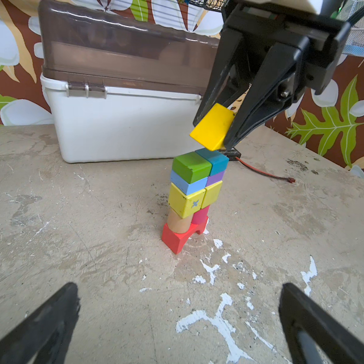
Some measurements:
I need the approach-axis distance from the fingertips to the tower at pixel (191, 195).
Answer:
128 mm from the fingertips.
Tell me the sideways distance I'd have to cover to line up with the tower at pixel (191, 195).
Answer:
Roughly 16 mm right.
